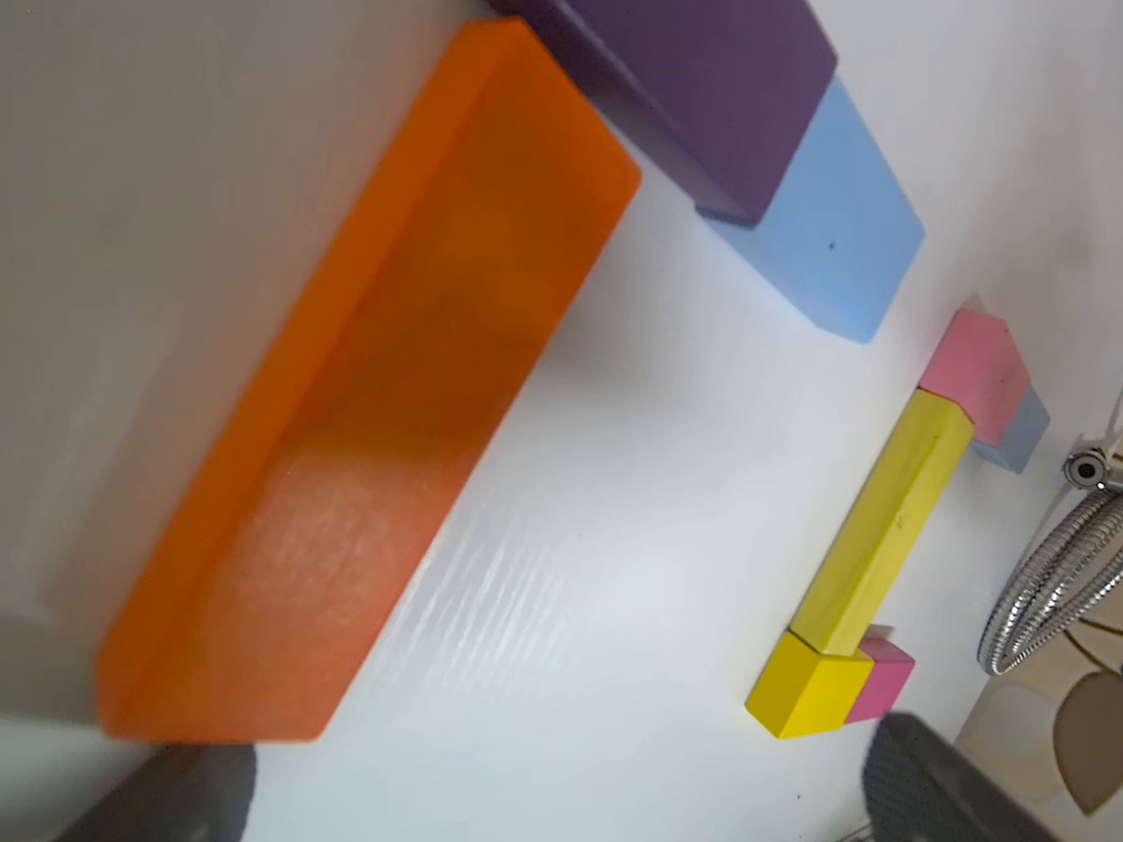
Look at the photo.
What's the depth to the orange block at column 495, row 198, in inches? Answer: 3.1
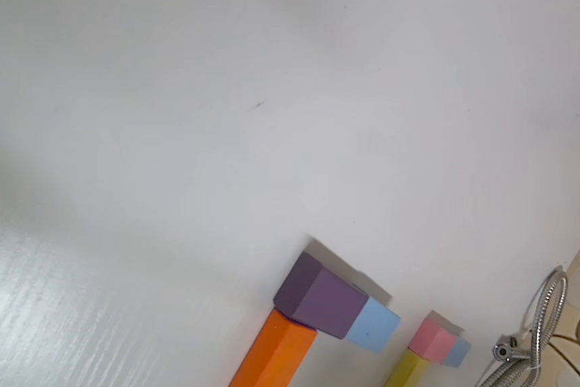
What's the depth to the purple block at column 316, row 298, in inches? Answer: 8.8
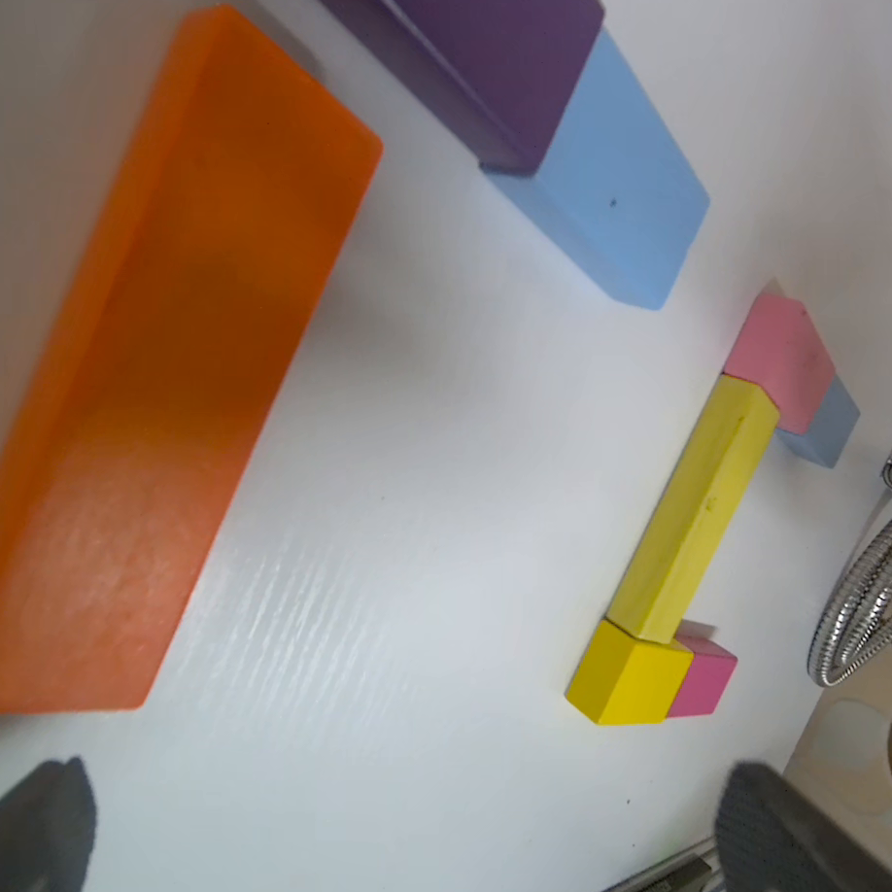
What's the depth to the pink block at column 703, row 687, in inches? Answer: 10.9
